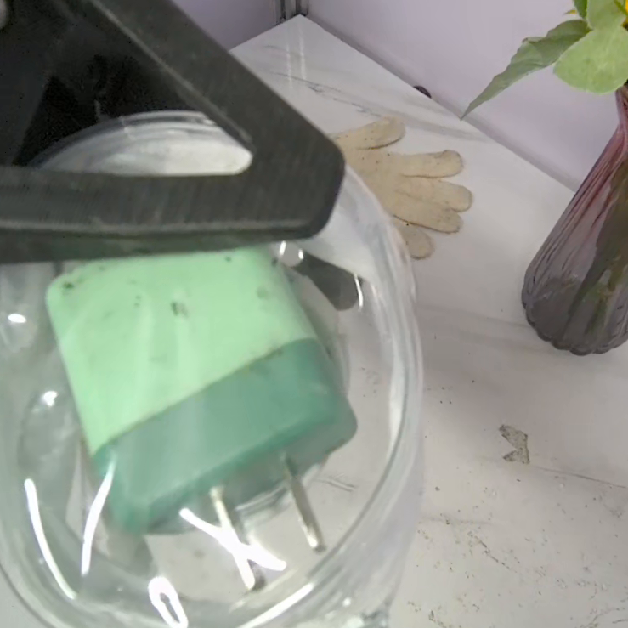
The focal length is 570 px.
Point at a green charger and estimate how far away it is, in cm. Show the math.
Pixel: (204, 378)
Edges: (86, 440), (335, 366)
Apparent size = sqrt((335 - 86)^2 + (440 - 366)^2) = 260 px
Actual size ≈ 4.2 cm
Depth = focal length * actual size / apparent size = 570 * 4.2 / 260 = 9.2 cm
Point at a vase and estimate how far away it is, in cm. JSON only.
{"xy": [601, 257], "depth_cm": 43.0}
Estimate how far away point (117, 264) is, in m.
0.10
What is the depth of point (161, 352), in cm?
9.4
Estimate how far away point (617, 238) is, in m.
0.41
